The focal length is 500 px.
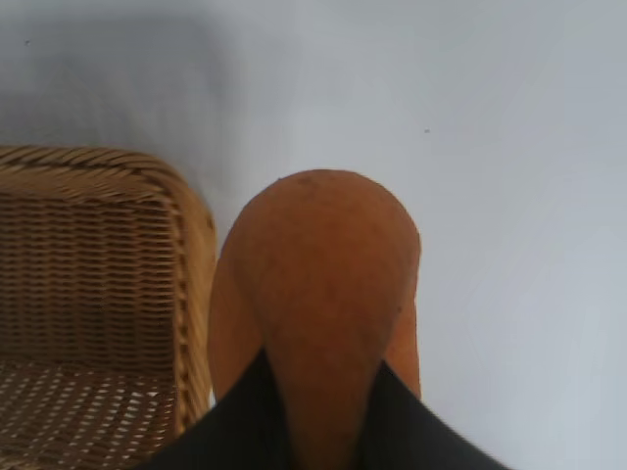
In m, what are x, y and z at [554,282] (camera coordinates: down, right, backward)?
(0.036, 0.146, -0.309)

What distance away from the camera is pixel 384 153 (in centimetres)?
31.6

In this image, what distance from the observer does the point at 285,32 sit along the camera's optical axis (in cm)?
31.7

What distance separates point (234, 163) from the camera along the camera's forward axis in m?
0.33

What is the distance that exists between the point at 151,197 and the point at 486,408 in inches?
10.03

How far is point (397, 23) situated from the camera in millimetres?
308

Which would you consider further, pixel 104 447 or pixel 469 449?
pixel 104 447

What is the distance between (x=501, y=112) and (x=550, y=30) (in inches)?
2.08

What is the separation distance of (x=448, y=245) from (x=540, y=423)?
127 mm

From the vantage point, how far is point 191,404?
255 millimetres

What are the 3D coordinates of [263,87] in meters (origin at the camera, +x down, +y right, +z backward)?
(-0.087, -0.034, -0.322)

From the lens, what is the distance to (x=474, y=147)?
308 millimetres

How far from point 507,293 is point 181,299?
197 millimetres

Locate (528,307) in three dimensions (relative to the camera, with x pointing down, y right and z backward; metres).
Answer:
(0.052, 0.131, -0.313)

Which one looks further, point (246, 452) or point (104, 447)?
point (104, 447)

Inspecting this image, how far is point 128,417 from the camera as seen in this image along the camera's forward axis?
1.050 feet

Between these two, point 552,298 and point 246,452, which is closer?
point 246,452

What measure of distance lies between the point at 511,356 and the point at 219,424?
0.930 ft

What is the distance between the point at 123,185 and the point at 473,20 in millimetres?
224

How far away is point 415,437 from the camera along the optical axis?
7.2 cm

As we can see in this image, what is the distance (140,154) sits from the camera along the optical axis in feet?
0.80
